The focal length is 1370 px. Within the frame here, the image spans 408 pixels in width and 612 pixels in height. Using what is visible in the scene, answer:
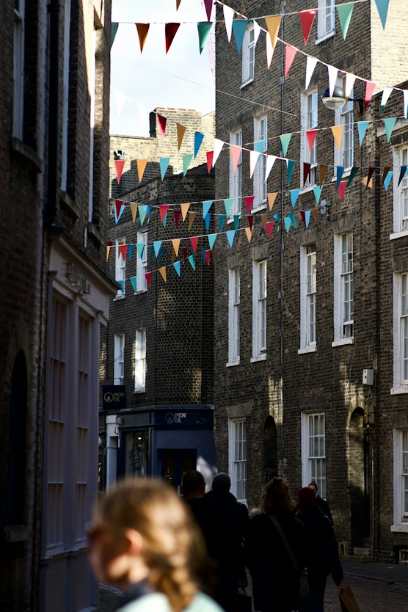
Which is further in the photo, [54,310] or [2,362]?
[54,310]

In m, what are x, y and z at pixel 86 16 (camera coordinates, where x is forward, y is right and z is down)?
(15.51, -1.34, -3.30)

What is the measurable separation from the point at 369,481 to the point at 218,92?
13717 millimetres

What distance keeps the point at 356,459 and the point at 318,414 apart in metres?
2.19

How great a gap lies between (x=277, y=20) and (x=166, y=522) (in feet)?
43.3

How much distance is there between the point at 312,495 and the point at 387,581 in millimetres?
10740

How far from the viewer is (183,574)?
10.8 ft

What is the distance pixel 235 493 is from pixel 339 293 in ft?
26.3

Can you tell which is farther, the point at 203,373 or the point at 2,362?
the point at 203,373

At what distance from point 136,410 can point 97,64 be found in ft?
87.1

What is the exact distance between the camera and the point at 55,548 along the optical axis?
43.9ft

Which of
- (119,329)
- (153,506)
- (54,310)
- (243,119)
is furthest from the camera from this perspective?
(119,329)

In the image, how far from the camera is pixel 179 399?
4125cm

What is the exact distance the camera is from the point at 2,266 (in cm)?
1083

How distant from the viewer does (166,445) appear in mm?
41202

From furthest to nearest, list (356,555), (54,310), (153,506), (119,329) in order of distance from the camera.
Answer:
(119,329)
(356,555)
(54,310)
(153,506)

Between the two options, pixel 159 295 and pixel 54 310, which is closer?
pixel 54 310

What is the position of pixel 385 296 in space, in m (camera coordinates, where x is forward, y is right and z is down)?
(28.65, 3.82, -0.21)

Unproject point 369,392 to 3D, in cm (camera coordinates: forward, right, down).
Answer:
(2913, 353, 186)

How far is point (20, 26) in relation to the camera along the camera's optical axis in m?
12.1

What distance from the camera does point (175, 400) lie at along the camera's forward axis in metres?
41.3

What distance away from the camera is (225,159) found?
3789 centimetres

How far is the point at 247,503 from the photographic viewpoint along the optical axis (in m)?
35.7
